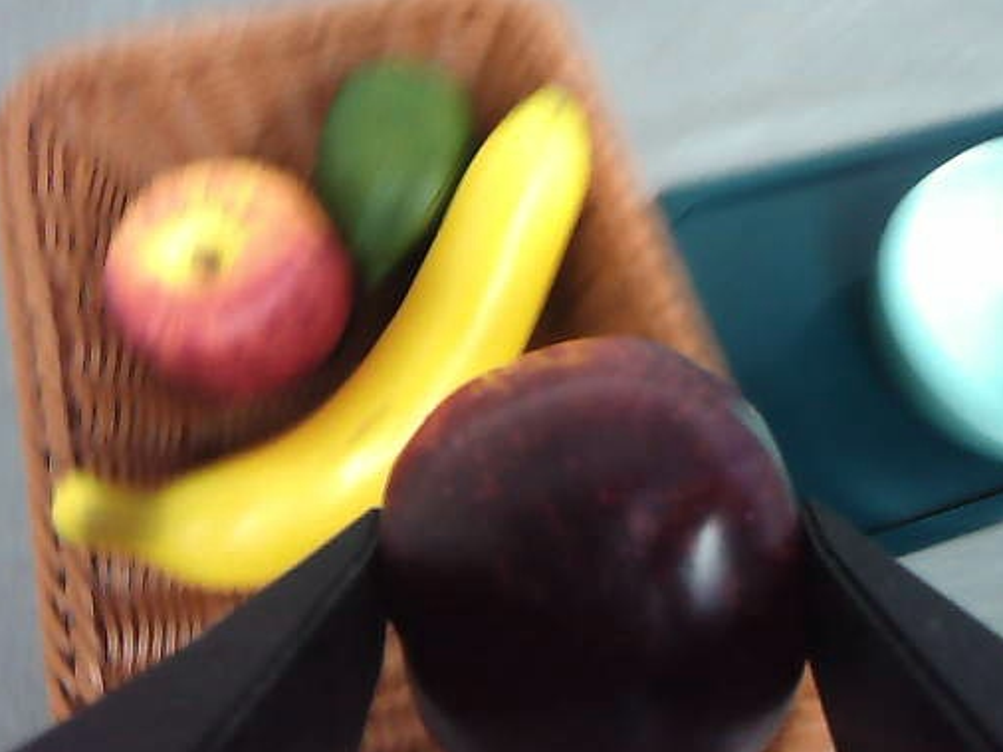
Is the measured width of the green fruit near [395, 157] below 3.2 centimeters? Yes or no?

no

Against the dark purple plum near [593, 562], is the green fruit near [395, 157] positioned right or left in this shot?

left

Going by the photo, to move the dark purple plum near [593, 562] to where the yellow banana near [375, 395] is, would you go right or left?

left

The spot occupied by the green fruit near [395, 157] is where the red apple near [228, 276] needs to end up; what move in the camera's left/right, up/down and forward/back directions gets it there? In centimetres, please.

right 4.1, up 4.1 and forward 3.2

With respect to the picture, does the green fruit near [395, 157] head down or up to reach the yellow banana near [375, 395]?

down

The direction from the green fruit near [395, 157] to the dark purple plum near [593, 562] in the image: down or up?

down

